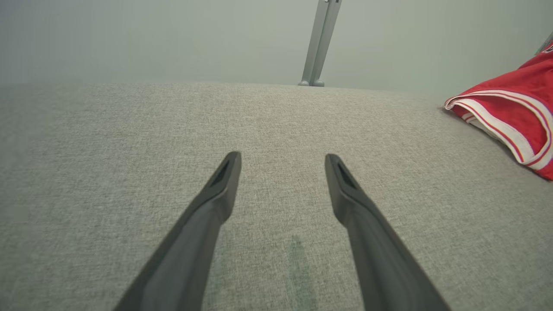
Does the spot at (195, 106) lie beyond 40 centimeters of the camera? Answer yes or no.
No.
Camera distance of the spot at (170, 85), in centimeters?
Roughly 27.9 centimeters from the viewpoint.
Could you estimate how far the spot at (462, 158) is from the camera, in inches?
Somewhere near 9.1 inches.
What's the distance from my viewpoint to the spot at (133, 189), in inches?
Close to 5.9 inches.
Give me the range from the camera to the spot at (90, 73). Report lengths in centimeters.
It's roughly 51.5 centimeters from the lens.
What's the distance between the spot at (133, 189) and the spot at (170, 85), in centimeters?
Estimated: 17.7 centimeters.
